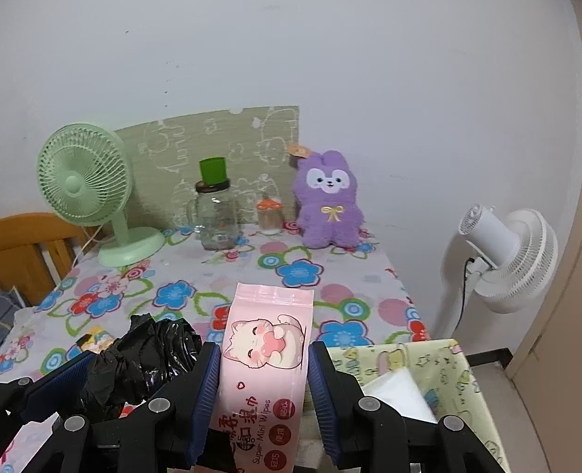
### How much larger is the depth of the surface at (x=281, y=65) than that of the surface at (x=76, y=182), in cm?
15.3 centimeters.

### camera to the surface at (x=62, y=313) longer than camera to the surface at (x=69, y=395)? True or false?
True.

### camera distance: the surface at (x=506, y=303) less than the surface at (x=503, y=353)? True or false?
True.

